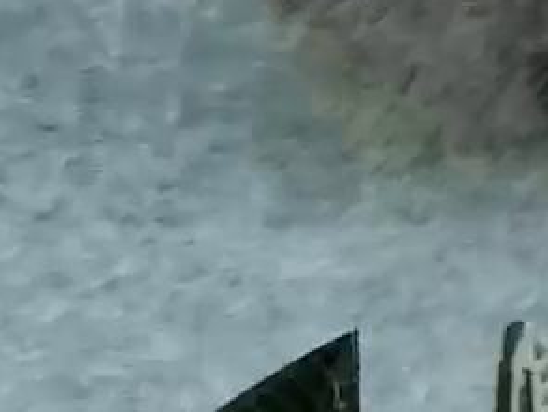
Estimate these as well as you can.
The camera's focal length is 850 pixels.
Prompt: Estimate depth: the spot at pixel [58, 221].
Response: approximately 16.1 centimeters

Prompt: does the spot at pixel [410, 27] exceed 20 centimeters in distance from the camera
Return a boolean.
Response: false

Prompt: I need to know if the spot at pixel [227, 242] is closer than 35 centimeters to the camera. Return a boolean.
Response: true

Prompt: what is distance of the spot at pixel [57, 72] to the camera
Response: approximately 15.2 centimeters

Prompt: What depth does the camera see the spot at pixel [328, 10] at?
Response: approximately 14.3 centimeters

